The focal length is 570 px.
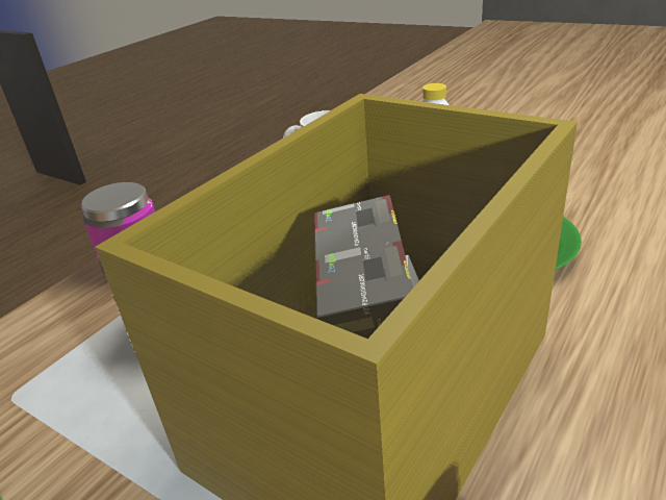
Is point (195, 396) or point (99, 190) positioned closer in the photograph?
point (195, 396)

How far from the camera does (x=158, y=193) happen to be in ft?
8.71

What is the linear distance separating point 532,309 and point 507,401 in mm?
83

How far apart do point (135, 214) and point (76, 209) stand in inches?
84.31

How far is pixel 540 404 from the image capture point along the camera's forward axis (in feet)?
1.60

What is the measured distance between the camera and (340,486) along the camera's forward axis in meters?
0.32

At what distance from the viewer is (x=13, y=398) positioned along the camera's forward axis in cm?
55.2

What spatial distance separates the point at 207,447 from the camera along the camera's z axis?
40.3cm

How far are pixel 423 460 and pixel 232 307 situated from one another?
0.15m

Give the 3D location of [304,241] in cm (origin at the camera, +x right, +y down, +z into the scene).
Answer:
(-2.6, -0.8, 50.8)

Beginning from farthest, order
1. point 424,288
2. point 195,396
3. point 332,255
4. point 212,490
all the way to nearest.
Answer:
point 212,490 → point 332,255 → point 195,396 → point 424,288

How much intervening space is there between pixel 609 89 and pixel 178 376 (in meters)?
1.06

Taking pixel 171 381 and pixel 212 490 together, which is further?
pixel 212 490

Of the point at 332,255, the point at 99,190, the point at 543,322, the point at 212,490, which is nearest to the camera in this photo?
the point at 332,255

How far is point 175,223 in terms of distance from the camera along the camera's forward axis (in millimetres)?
378

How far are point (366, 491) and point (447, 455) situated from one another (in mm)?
93

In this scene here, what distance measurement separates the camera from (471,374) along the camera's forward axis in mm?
371

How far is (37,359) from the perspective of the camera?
1.958ft

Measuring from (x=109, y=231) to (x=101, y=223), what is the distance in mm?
13

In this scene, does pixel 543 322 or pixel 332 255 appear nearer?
pixel 332 255

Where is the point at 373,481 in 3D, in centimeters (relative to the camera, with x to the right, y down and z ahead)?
(2.1, 11.9, 29.2)

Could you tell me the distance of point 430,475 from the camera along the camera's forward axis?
0.35m

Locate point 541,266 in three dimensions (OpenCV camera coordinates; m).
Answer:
(0.171, 0.013, 0.464)
